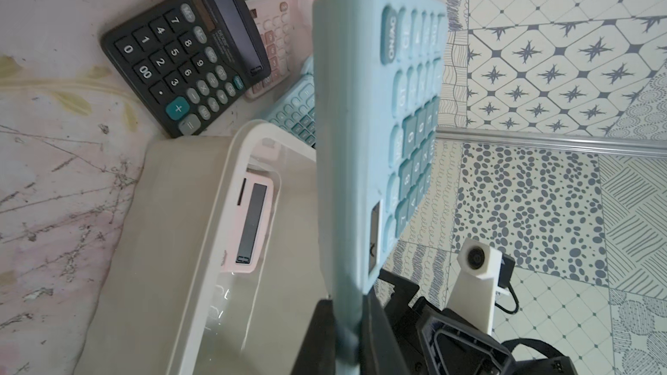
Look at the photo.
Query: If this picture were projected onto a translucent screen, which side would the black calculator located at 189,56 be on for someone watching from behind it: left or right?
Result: right
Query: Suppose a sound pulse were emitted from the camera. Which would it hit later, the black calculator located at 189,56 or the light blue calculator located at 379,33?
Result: the black calculator
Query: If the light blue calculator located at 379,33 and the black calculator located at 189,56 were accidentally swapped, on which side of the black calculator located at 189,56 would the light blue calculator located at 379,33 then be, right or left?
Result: left
